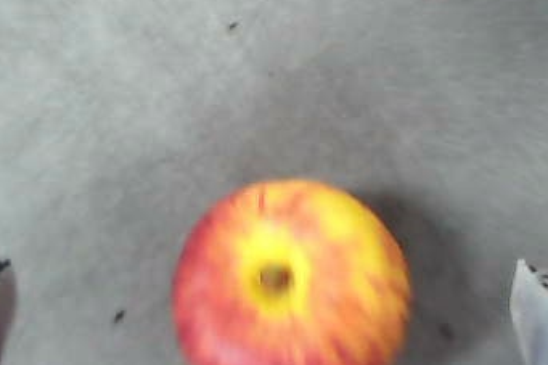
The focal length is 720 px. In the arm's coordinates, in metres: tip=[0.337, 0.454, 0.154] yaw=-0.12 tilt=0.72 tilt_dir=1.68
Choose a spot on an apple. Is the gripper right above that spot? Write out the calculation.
Apple: pixel (291, 291)
Spot straight below the gripper: (326, 315)
Gap right in the image ≈ -0.010 m
Gap up in the image ≈ 0.007 m
Image right, in the arm's axes = (cos(yaw), sin(yaw)) = (cos(-0.12), sin(-0.12)) = (0.993, -0.120)
Image up, in the arm's axes = (-sin(yaw), cos(yaw)) = (0.120, 0.993)
Move = gap right × image right + gap up × image up = -0.010 × (0.993, -0.120) + 0.007 × (0.120, 0.993) = (-0.009, 0.008) m
Goal = tip + move = (0.337, 0.454) + (-0.009, 0.008) = (0.328, 0.462) m
Distance to move = √((-0.009)² + 0.008²) = 0.012 m
Lined up (within 0.02 m)? 0.012 < 0.02, so yes
